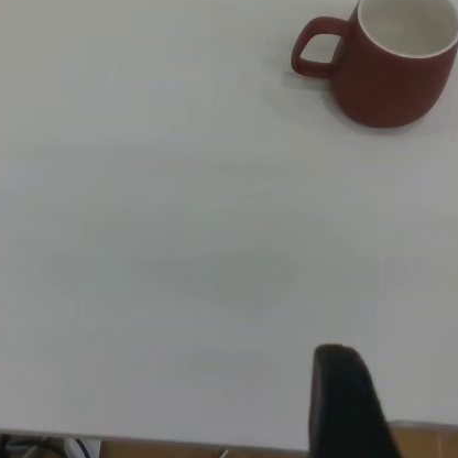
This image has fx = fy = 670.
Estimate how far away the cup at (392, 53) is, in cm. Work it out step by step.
Actual size ≈ 9.3 cm
Edge pixels: (350, 16), (439, 93)
Size in pixels = √((439 − 350)² + (93 − 16)²) = 118 px
Distance = focal length × actual size ÷ size in pixels = 670 × 9.3 ÷ 118 = 52.8 cm
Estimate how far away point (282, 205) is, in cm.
53.2
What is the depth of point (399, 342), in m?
0.49
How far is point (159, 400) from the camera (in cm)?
46.3
